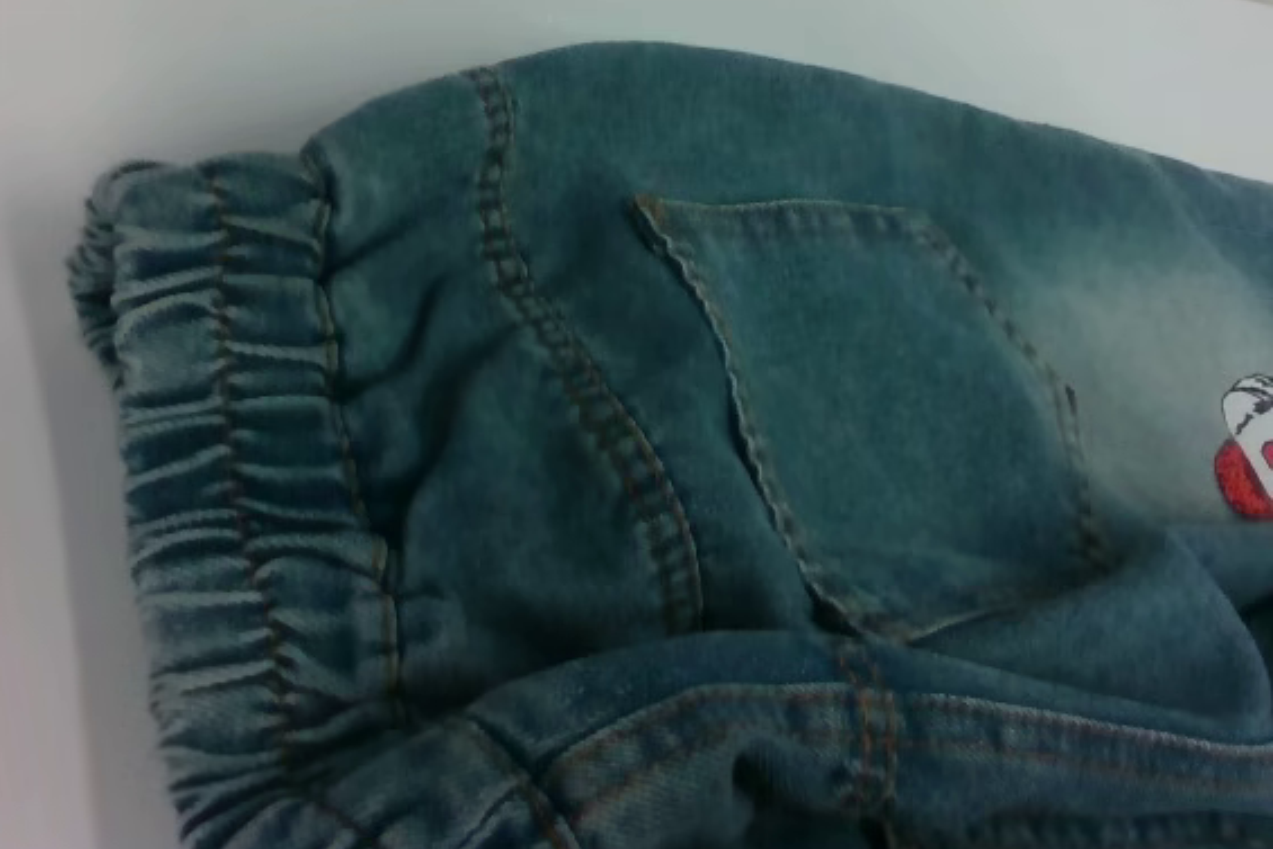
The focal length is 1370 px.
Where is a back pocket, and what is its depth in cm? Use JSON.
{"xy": [904, 424], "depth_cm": 33.7}
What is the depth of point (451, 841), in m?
0.208
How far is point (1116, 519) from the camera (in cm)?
35.8
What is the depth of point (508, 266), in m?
0.295
